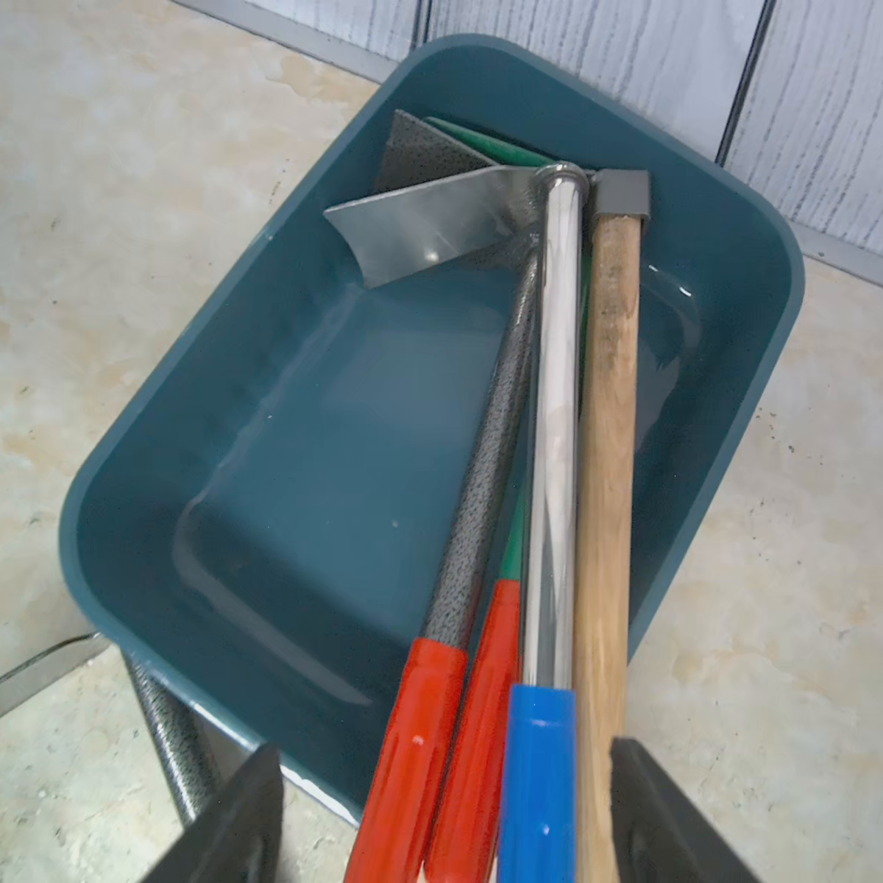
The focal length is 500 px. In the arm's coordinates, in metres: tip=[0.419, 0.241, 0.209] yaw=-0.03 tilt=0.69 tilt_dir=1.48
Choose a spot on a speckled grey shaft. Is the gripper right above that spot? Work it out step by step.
Speckled grey shaft: pixel (493, 455)
Where the gripper would land: (441, 668)
Gap right in the image ≈ 0.023 m
Gap up in the image ≈ 0.086 m
Image right, in the arm's axes = (cos(yaw), sin(yaw)) = (cos(-0.03), sin(-0.03)) = (1.000, -0.030)
Image up, in the arm's axes = (-sin(yaw), cos(yaw)) = (0.030, 1.000)
Move = gap right × image right + gap up × image up = 0.023 × (1.000, -0.030) + 0.086 × (0.030, 1.000) = (0.026, 0.085) m
Target = tip + move = (0.419, 0.241) + (0.026, 0.085) = (0.445, 0.326) m
Length of the move = √(0.026² + 0.085²) = 0.089 m
Lined up (within 0.02 m)? 0.089 ≥ 0.02, so no
